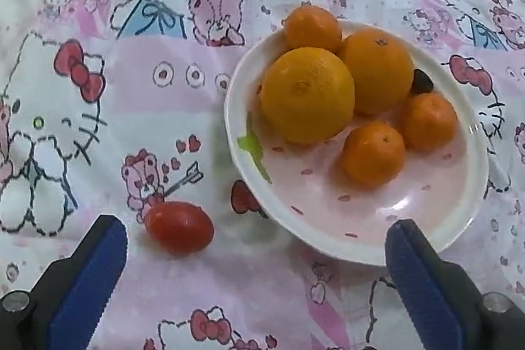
The span of the small red tomato at (180, 226) from edge to edge is 3.7 cm.
